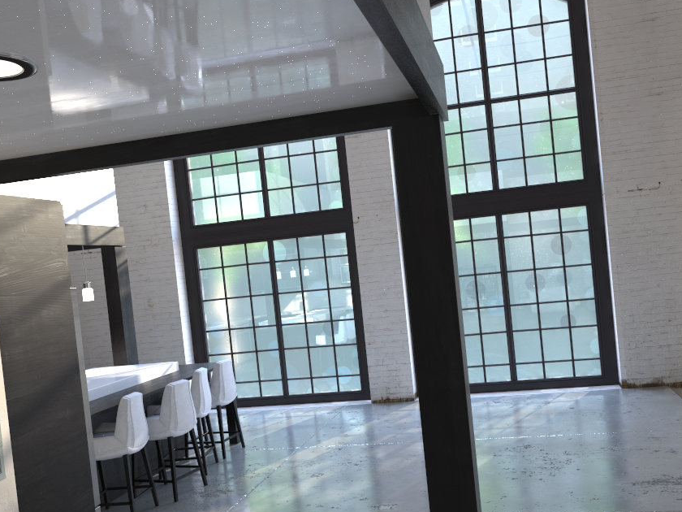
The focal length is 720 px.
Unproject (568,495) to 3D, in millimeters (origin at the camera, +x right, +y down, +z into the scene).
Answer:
(1585, 1664, 4893)

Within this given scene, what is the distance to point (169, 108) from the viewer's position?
2.32m

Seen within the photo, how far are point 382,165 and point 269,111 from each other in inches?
258

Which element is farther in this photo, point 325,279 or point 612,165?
point 325,279

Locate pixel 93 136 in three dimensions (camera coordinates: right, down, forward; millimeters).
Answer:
(-883, -424, 2631)

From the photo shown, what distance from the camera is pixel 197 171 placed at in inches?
390

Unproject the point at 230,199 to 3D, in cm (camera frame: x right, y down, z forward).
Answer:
(-148, -76, 981)

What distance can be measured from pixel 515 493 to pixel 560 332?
406 centimetres

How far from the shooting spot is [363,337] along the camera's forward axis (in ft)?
30.5

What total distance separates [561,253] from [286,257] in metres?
3.54

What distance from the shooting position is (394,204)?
8.94 m

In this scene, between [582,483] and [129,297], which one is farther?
[129,297]

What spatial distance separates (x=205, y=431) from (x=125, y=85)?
5.99 m

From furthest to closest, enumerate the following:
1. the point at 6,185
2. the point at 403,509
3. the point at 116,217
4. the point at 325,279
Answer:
the point at 325,279
the point at 116,217
the point at 6,185
the point at 403,509

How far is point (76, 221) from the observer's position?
694 centimetres

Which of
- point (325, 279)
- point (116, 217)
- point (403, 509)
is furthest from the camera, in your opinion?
point (325, 279)

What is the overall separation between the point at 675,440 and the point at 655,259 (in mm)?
2855

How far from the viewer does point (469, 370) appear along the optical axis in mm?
9037

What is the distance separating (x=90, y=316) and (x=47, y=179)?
12.4 feet

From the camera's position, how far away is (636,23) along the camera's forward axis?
8.24 meters

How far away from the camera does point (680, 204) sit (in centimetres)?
813

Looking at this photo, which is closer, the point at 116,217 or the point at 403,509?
the point at 403,509

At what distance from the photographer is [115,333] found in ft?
24.6
